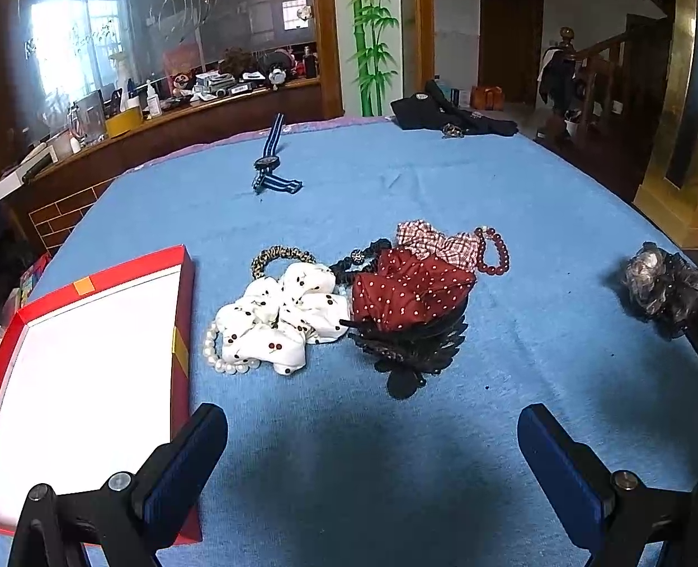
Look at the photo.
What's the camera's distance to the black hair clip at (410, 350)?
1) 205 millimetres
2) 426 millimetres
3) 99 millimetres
1) 205 millimetres

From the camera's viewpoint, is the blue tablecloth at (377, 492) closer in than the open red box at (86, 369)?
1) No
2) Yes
2) Yes

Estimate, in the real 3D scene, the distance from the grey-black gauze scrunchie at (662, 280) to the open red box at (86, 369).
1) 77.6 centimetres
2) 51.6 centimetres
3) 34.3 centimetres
2) 51.6 centimetres

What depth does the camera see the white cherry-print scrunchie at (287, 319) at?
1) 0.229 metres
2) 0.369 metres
1) 0.229 metres

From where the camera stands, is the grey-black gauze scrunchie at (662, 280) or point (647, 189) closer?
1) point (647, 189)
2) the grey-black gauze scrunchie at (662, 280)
2) the grey-black gauze scrunchie at (662, 280)

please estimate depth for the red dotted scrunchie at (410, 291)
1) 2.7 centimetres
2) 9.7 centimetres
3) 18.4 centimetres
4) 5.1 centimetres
3) 18.4 centimetres

